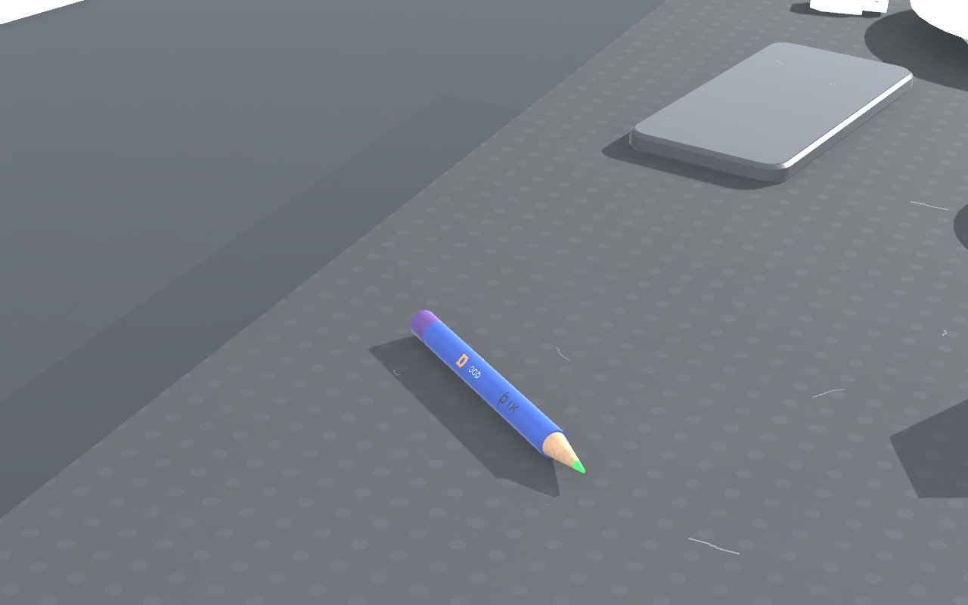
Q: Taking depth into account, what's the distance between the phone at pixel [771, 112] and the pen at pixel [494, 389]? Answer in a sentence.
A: I'd say 10.9 inches.
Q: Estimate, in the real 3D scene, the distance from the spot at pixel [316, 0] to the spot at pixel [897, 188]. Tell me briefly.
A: About 131.8 inches apart.
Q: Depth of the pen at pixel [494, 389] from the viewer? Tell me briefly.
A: 22.8 inches, roughly.
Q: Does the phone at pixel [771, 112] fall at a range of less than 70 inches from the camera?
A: Yes.
